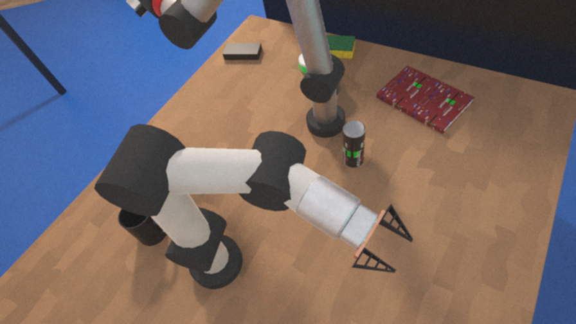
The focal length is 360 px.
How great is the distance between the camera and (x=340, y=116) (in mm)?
1016

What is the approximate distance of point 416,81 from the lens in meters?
1.075

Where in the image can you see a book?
(425, 98)

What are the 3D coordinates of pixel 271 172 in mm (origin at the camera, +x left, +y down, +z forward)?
(25, 16, 553)

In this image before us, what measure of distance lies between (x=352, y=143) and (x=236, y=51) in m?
0.615

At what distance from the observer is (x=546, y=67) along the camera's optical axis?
110.5 cm

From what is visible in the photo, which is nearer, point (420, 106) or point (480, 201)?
point (480, 201)

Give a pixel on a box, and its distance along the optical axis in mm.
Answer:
(242, 51), 1253 mm

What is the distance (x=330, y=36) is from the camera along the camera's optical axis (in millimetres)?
1220

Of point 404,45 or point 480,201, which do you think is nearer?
point 480,201

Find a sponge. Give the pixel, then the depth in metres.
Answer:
(341, 45), 1.185 metres

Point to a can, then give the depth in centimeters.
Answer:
(353,143), 86.7 centimeters

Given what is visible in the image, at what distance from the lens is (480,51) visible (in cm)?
117.1

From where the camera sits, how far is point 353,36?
3.945 ft

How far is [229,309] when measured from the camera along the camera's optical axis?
2.599 ft

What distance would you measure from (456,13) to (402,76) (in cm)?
26.6

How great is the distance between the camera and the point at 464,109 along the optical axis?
1011 millimetres

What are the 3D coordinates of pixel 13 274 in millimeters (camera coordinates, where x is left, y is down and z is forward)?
(686, 281, 913)

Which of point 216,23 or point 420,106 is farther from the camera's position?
point 216,23

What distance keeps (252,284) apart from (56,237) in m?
0.552

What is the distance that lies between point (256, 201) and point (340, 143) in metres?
0.467
